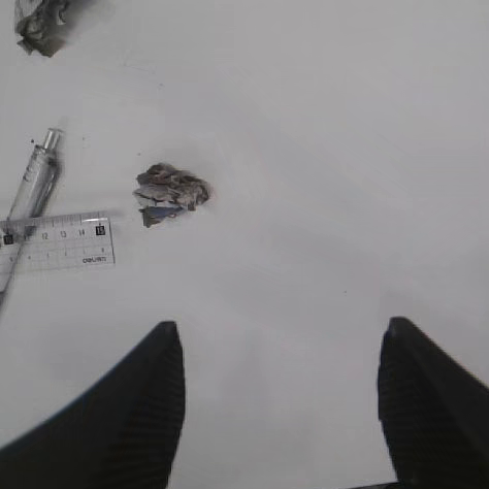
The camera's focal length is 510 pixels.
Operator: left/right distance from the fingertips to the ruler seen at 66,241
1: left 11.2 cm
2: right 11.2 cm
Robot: 1
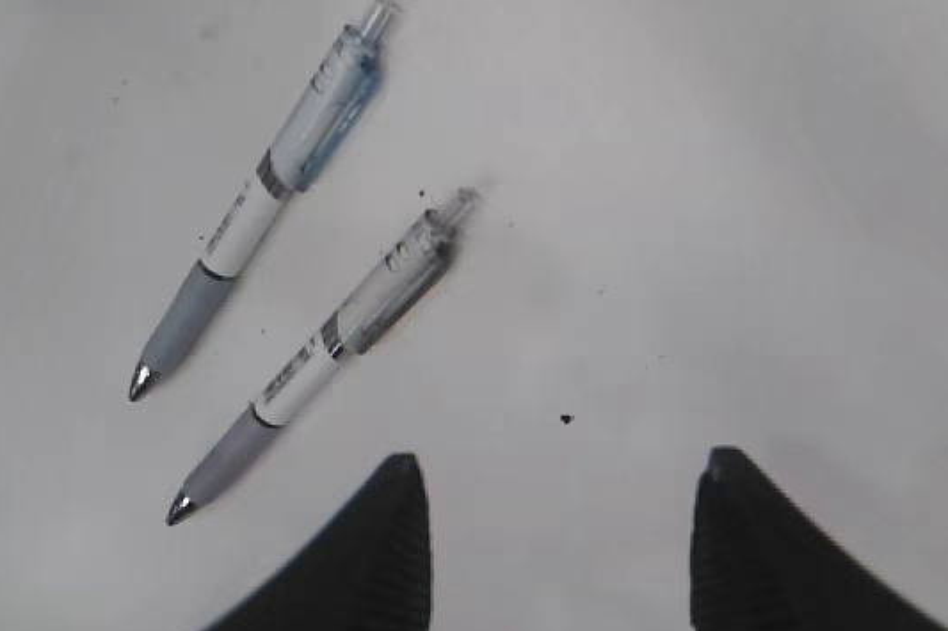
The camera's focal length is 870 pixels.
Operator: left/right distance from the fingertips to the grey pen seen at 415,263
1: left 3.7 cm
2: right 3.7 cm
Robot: 1
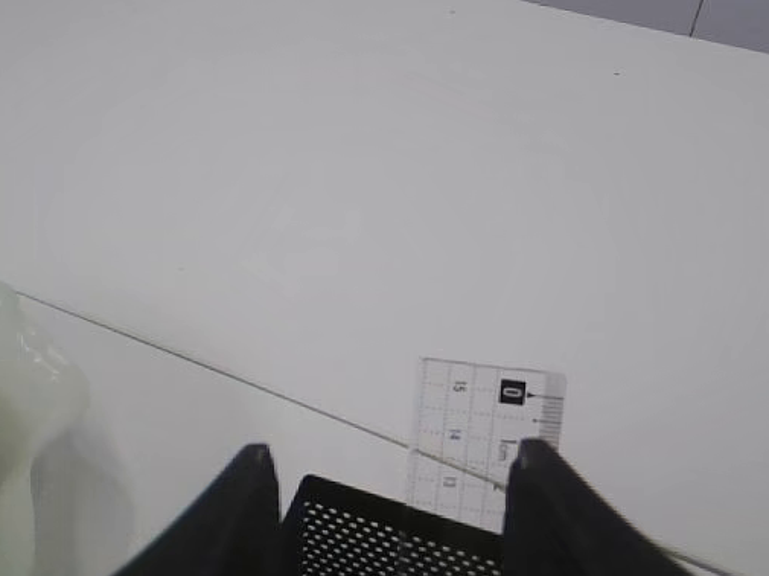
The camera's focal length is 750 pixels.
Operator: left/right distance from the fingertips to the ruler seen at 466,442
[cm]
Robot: Right 1.6 cm.
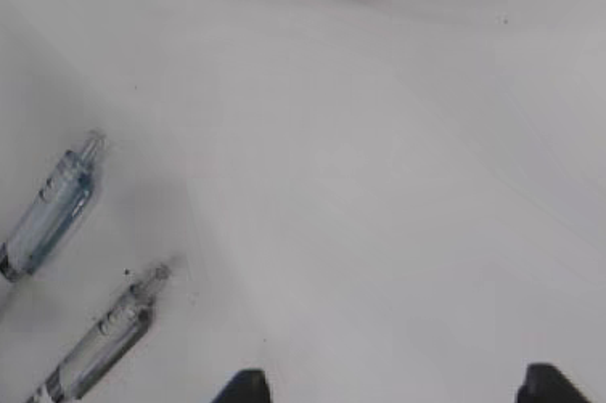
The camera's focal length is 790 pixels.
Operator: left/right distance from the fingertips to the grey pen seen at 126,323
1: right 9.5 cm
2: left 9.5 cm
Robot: 2
